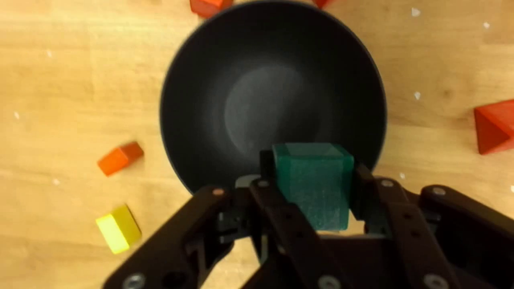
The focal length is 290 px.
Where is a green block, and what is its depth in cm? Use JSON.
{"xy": [315, 165], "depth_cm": 13.7}
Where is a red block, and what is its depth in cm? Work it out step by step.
Location: (493, 114)
Edge pixels: (493, 104), (499, 151)
Size in pixels = √((499 − 493)² + (151 − 104)²) = 47 px
True size ≈ 4.3 cm
Distance = focal length × true size / size in pixels = 290 × 4.3 / 47 = 26.5 cm
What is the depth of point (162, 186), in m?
0.31
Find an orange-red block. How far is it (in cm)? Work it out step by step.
Location: (125, 153)
Edge pixels: (102, 170), (138, 145)
Size in pixels = √((138 − 102)² + (170 − 145)²) = 44 px
True size ≈ 4.1 cm
Distance = focal length × true size / size in pixels = 290 × 4.1 / 44 = 27.0 cm
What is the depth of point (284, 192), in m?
0.14
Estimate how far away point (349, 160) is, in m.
0.14
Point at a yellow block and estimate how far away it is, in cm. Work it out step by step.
Location: (117, 224)
Edge pixels: (110, 212), (129, 247)
Size in pixels = √((129 − 110)² + (247 − 212)²) = 40 px
True size ≈ 3.9 cm
Distance = focal length × true size / size in pixels = 290 × 3.9 / 40 = 28.3 cm
